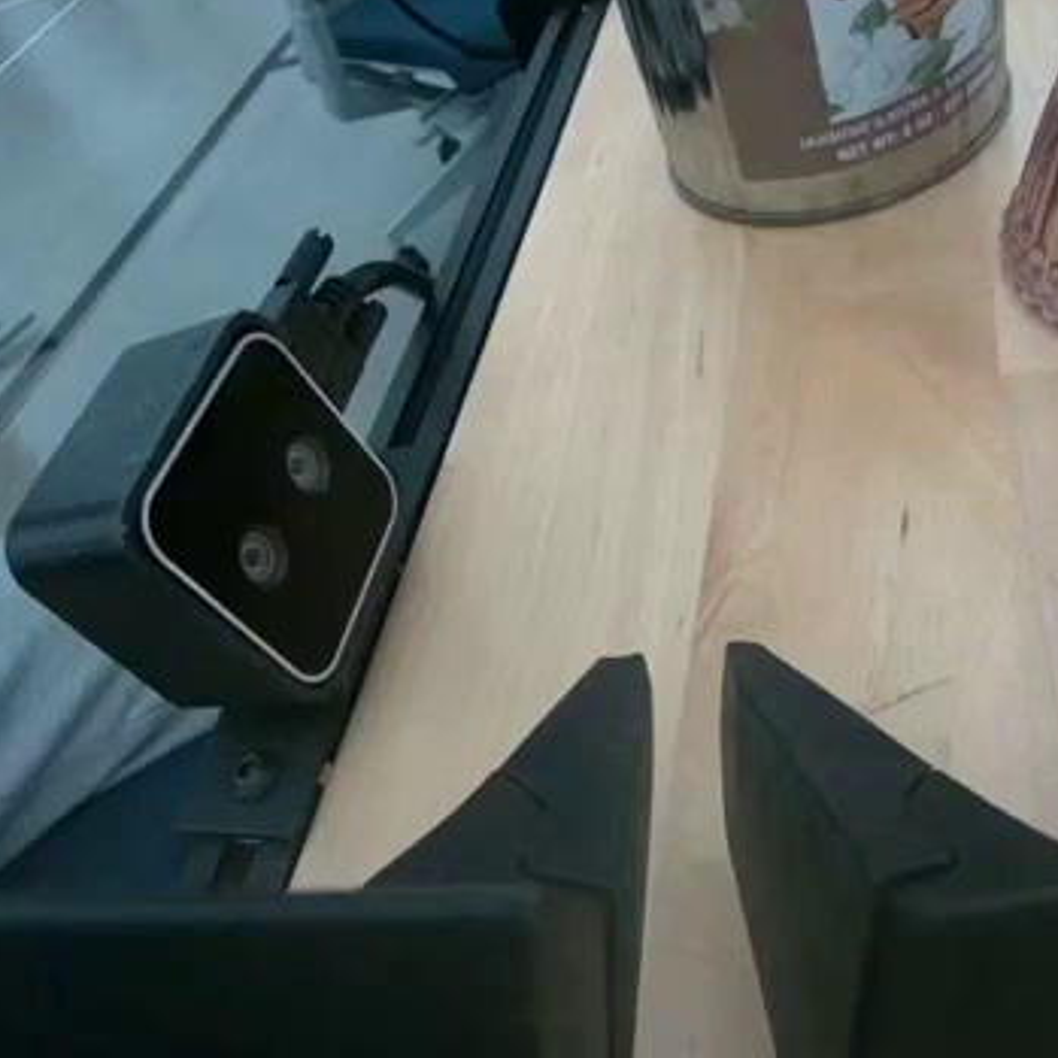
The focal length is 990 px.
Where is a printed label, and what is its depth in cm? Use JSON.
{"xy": [853, 46], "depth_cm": 18.1}
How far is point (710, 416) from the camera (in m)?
0.181
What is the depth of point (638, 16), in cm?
19.4
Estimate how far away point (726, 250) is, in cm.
21.2
